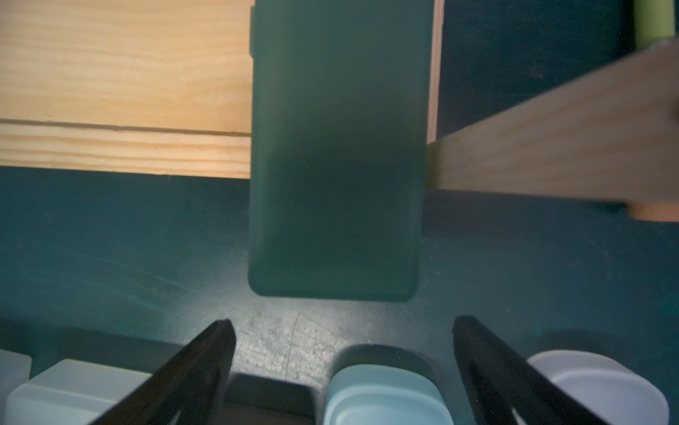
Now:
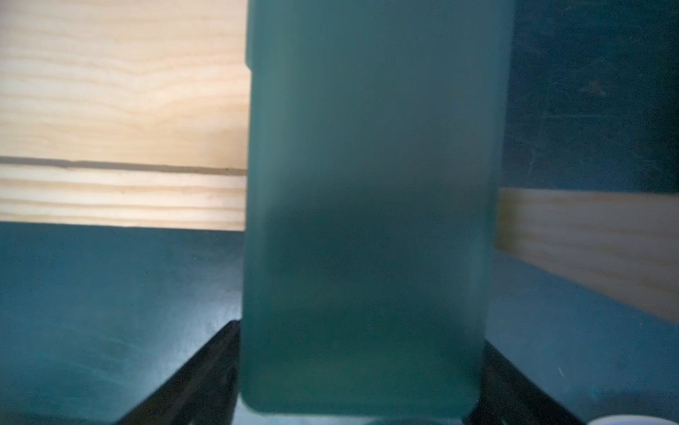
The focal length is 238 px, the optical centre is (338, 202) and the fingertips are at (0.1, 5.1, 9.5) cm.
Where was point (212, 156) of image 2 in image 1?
[221, 122]
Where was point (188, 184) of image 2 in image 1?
[204, 143]
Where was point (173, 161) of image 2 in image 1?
[192, 126]
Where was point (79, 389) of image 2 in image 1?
[119, 311]
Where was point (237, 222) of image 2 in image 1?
[239, 171]
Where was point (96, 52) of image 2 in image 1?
[138, 46]
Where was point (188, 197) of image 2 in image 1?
[203, 152]
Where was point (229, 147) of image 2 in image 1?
[234, 116]
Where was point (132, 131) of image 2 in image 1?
[163, 105]
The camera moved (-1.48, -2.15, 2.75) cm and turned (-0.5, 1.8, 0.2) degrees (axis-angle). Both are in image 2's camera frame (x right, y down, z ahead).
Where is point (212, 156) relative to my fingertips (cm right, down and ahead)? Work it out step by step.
Match in image 1: (221, 122)
Lens distortion: small, but non-square pixels can throw off triangulation
Estimated depth ≈ 8.9 cm
Right of the camera = (x - centre x) × depth / focal length = (212 - 338) × 8.9 / 238 = -4.7 cm
Down from the camera = (y - centre y) × depth / focal length = (156 - 202) × 8.9 / 238 = -1.7 cm
From the fingertips = (right, down, depth) - fingertips = (-4.7, -1.7, 8.9) - (0.1, 5.1, 9.5) = (-4.8, -6.8, -0.6) cm
Between the fingers? no
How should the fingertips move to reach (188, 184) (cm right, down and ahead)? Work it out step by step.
Match in image 1: (204, 143)
Lens distortion: small, but non-square pixels can throw off triangulation
Estimated depth ≈ 8.5 cm
Right of the camera = (x - centre x) × depth / focal length = (188 - 338) × 8.5 / 238 = -5.4 cm
Down from the camera = (y - centre y) × depth / focal length = (184 - 202) × 8.5 / 238 = -0.6 cm
From the fingertips = (right, down, depth) - fingertips = (-5.4, -0.6, 8.5) - (0.1, 5.1, 9.5) = (-5.5, -5.7, -1.0) cm
Between the fingers? no
